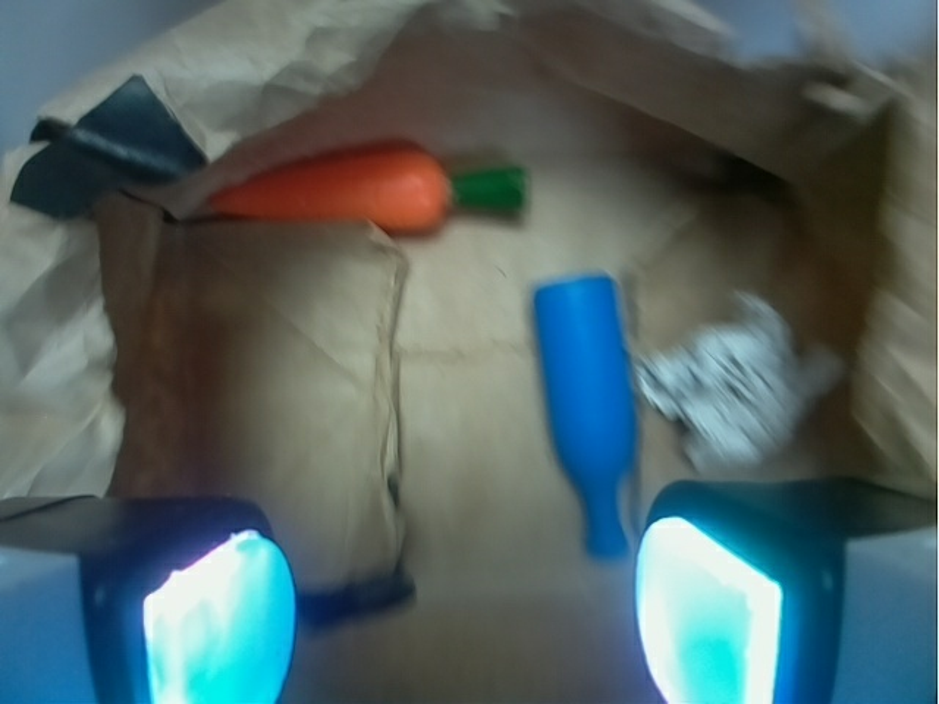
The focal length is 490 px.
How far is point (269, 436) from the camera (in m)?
0.19
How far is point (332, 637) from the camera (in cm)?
19.3
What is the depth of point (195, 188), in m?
0.18
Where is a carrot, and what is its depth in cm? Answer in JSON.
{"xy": [392, 184], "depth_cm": 17.8}
